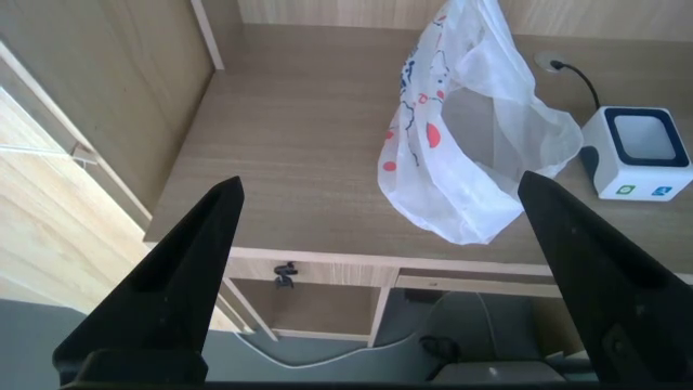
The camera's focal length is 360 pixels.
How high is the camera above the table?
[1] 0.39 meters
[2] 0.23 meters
1
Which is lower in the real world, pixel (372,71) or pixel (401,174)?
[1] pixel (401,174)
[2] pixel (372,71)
2
